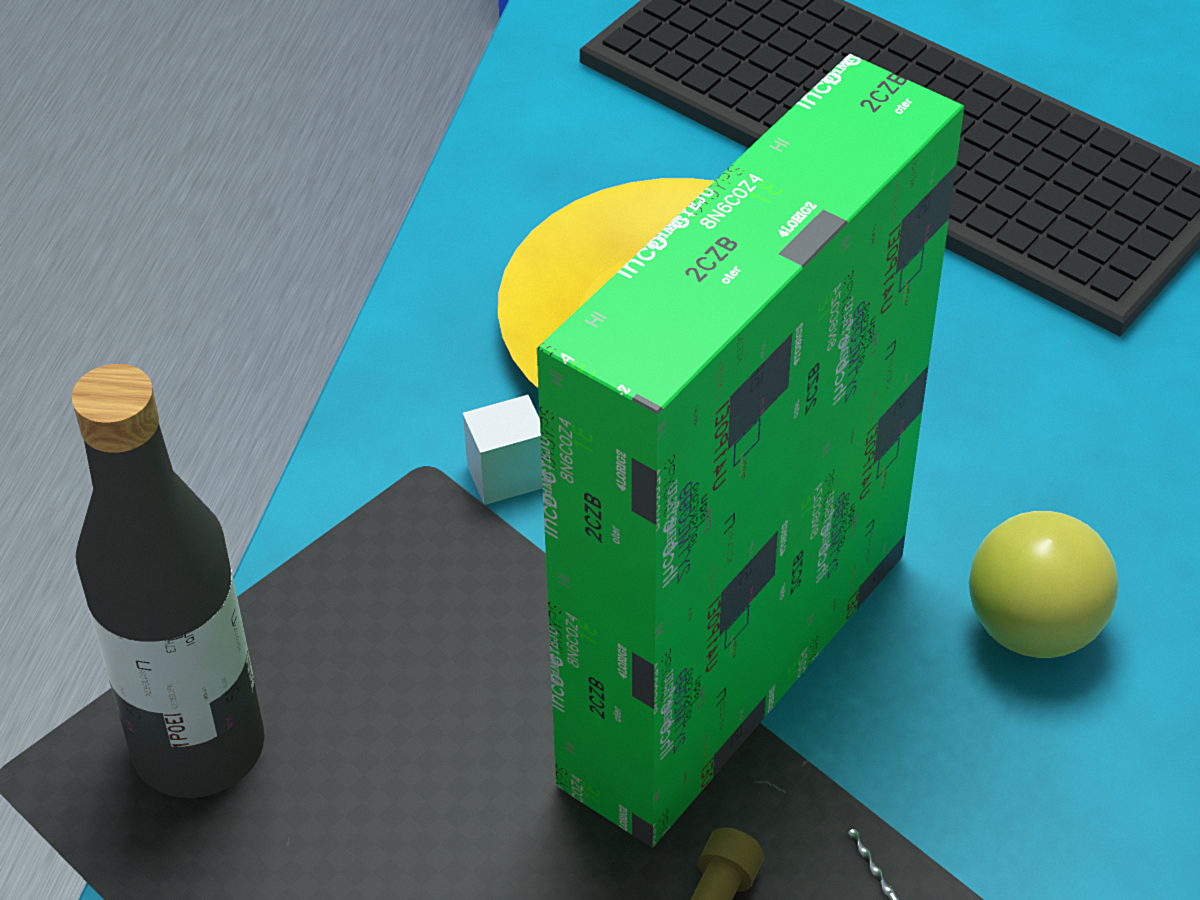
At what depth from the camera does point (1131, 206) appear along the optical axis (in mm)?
1259

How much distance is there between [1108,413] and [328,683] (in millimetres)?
413

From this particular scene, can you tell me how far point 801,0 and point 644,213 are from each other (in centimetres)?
19.9

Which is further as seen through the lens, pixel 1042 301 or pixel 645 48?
pixel 645 48

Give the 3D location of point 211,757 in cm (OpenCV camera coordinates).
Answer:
(-16.8, 13.3, 102.1)

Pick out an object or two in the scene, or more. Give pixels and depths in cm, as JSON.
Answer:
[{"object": "bottle", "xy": [162, 598], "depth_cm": 93.6}, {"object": "keyboard", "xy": [1018, 151], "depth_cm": 128.9}]

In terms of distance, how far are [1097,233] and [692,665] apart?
42.3 centimetres

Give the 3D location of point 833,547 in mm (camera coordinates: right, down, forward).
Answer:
(102, 43, 1033)

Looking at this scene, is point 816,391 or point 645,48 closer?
point 816,391

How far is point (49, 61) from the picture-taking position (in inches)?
104.73

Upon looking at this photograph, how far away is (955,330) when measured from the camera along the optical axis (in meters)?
1.224

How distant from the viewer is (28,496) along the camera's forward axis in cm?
223.6

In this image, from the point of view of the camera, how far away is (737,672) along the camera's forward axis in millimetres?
1004

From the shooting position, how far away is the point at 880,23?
136.3 cm

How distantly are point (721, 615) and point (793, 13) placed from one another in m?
0.528

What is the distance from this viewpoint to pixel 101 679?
2095 mm

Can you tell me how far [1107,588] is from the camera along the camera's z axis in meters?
1.049

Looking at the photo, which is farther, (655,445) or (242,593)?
(242,593)
